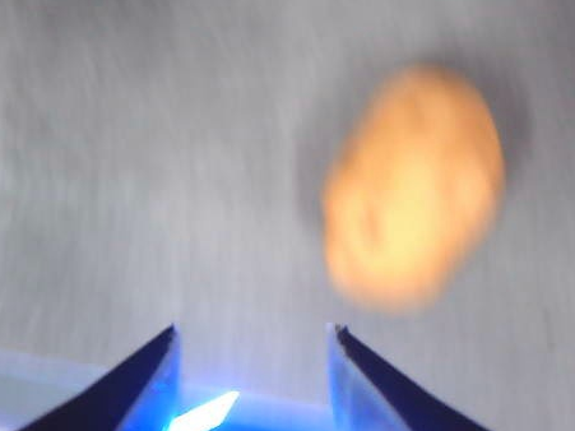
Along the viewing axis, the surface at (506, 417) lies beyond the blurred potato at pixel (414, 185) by 37 millimeters.
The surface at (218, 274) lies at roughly 320 millimeters from the camera.
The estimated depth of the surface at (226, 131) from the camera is 317 millimeters.
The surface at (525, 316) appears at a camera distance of 265 millimeters.
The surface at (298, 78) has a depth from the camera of 301 millimeters.
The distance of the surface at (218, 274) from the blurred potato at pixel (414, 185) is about 134 millimeters.
